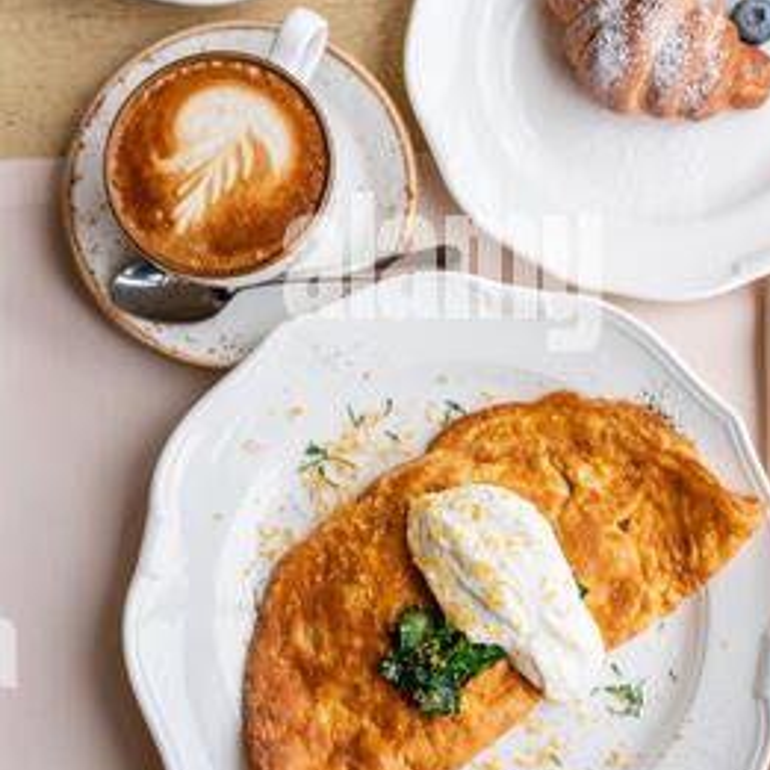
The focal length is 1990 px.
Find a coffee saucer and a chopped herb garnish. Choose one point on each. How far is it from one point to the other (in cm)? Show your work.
Coffee saucer: at (331, 243), depth ≈ 82.0 cm
Chopped herb garnish: at (435, 662), depth ≈ 78.4 cm
Gap in the image plane ≈ 17.2 cm
Depth gap = 82.0 - 78.4 = 3.6 cm
Distance = sqrt(gap in the image plane^2 + depth gap^2) = sqrt(17.2^2 + 3.6^2) = 17.6 cm
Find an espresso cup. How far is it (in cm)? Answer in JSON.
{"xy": [225, 160], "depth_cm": 78.5}
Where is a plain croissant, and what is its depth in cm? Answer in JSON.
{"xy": [650, 30], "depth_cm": 79.7}
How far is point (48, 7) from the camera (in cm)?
84.1
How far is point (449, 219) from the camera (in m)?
0.833
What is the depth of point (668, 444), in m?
0.803
